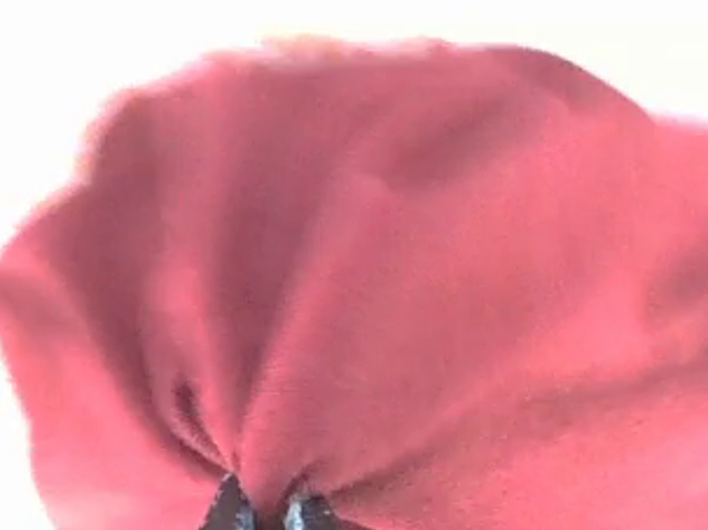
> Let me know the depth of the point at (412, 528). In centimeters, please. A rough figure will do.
17 centimeters.
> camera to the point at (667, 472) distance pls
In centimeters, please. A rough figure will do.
It's roughly 21 centimeters from the lens.
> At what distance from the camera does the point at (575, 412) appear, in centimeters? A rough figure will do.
It's 20 centimeters away.
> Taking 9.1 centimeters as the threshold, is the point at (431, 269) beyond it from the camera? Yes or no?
Yes
